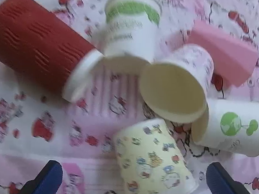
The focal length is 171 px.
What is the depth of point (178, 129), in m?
0.196
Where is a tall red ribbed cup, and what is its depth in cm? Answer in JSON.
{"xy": [33, 43], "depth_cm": 12.2}
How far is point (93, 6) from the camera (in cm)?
22.0
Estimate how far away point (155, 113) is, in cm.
19.6
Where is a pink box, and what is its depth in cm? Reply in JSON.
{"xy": [222, 56], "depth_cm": 17.9}
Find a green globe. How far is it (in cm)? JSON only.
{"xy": [235, 127], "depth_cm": 14.8}
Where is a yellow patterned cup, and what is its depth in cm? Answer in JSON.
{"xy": [153, 168], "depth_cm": 12.6}
